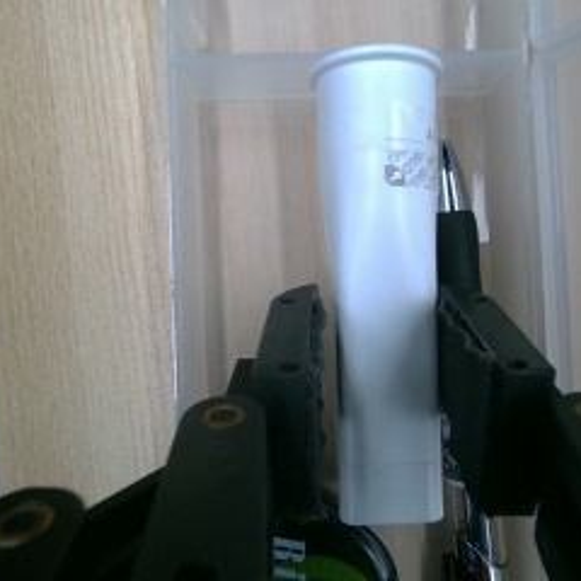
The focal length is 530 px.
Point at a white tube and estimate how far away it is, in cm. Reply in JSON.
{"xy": [374, 81], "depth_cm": 8.0}
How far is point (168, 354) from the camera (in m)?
0.118
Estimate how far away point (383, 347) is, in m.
0.085
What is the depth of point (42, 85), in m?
0.118
